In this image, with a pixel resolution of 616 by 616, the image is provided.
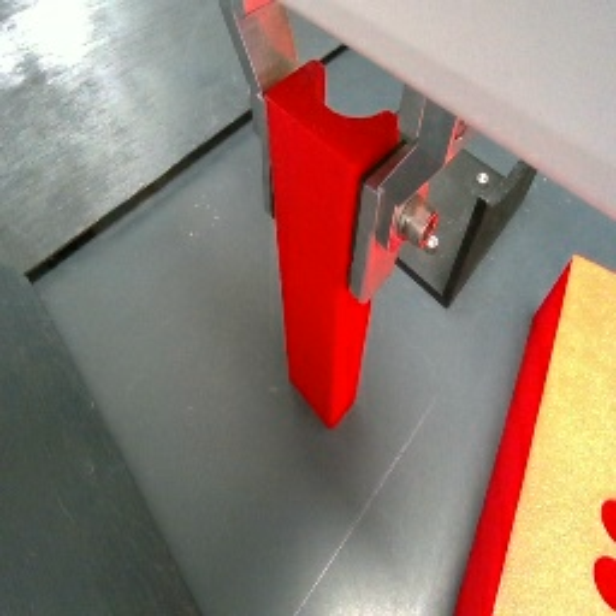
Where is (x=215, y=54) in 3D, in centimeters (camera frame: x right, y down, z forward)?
(-7.6, -17.2, 33.5)

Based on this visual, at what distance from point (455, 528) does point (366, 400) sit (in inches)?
2.81

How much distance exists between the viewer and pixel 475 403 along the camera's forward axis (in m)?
0.235

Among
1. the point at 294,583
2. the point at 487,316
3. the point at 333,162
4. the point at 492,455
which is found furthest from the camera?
the point at 487,316

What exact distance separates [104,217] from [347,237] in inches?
9.30

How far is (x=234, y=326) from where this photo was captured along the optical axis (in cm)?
26.0

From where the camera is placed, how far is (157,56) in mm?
311

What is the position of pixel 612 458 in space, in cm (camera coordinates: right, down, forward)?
(14.1, 5.0, 16.9)

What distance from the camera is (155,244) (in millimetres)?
294

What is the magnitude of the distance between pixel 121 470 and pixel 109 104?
0.701 feet

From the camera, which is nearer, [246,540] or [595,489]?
[595,489]

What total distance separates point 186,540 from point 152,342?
10.1 centimetres

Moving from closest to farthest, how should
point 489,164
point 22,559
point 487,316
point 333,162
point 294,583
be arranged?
point 333,162 → point 22,559 → point 294,583 → point 487,316 → point 489,164

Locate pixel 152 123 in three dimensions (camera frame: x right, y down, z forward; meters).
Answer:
(-0.123, -0.116, 0.310)

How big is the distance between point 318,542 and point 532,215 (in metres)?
0.258

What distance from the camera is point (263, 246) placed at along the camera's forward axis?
0.292 metres

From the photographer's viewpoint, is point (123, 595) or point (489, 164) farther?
point (489, 164)

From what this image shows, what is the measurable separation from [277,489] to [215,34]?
295 mm

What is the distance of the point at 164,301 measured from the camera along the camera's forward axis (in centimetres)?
27.0

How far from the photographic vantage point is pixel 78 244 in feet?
0.964

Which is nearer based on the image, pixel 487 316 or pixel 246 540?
pixel 246 540

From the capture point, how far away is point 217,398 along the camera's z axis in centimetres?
23.7

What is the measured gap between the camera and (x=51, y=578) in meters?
0.152
